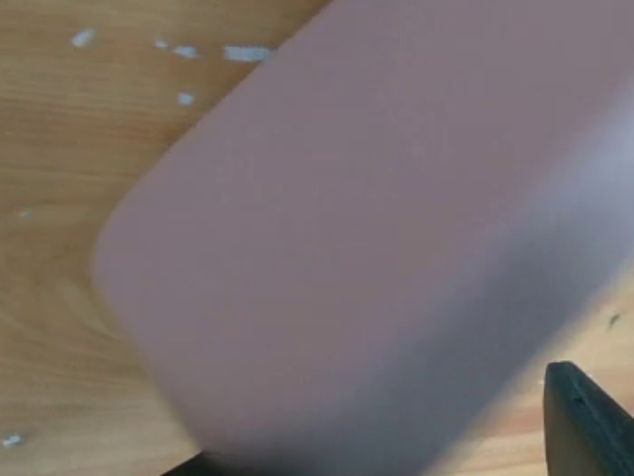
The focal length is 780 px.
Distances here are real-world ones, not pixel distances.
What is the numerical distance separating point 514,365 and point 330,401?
20mm

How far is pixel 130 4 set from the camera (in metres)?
0.127

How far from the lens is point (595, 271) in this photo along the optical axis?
80 millimetres

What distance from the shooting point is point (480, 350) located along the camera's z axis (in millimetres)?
80

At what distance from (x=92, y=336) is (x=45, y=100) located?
0.137ft

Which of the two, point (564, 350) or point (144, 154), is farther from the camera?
point (564, 350)

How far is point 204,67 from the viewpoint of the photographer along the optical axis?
0.136 meters

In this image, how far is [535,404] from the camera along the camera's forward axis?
20.8 cm

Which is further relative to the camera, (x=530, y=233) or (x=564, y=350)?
(x=564, y=350)

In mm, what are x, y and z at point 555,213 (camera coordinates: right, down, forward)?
(25, -3, 78)

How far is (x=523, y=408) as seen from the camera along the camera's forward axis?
0.677 ft

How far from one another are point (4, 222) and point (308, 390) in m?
0.072

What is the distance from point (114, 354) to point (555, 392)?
0.259ft

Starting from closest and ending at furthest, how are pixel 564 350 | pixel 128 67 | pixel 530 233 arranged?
pixel 530 233 → pixel 128 67 → pixel 564 350

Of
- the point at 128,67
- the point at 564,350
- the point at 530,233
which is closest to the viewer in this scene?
the point at 530,233

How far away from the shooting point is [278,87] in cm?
11.7

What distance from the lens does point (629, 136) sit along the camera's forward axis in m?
0.077

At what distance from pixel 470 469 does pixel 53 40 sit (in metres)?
0.146

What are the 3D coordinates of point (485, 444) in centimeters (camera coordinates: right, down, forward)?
(4.6, 5.6, 20.4)

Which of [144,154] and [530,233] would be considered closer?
[530,233]

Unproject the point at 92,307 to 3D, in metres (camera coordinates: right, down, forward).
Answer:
(-0.038, 0.012, 0.142)

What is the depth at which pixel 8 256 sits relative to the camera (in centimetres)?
13.3
